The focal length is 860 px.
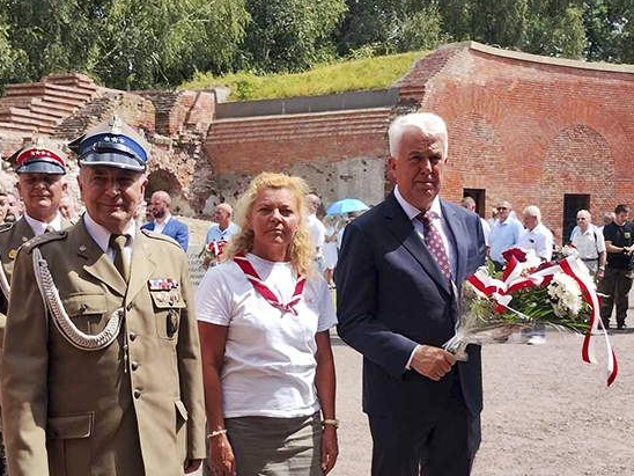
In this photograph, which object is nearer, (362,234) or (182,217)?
(362,234)

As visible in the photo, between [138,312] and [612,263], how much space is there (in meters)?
11.8

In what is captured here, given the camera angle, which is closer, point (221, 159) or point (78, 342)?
point (78, 342)

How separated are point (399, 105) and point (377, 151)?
1470 mm

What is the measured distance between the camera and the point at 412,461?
11.0 feet

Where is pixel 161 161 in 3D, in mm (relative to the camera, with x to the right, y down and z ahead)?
(-5010, -2457, 27463)

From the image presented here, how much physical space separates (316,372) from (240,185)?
24651mm

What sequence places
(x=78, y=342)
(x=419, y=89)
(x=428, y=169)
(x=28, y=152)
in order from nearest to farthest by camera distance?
(x=78, y=342)
(x=428, y=169)
(x=28, y=152)
(x=419, y=89)

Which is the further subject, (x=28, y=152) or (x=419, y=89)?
(x=419, y=89)

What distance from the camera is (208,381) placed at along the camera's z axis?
3381 mm

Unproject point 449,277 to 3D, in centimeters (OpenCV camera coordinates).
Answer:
(53, 16, 341)

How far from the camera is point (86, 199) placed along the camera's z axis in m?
2.90

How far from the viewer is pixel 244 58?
42941mm

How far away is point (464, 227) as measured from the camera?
3.58 meters

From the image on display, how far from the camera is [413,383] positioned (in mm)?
3319

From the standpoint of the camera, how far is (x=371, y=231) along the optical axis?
3410 millimetres

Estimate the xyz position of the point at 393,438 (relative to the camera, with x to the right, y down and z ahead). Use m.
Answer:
(0.30, 0.78, 3.32)

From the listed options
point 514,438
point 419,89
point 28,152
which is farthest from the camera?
point 419,89

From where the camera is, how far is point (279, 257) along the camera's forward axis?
140 inches

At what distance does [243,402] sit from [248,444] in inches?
6.4

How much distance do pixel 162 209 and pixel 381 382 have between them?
16.4ft

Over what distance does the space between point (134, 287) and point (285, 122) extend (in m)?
24.2

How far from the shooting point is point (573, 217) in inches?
1130
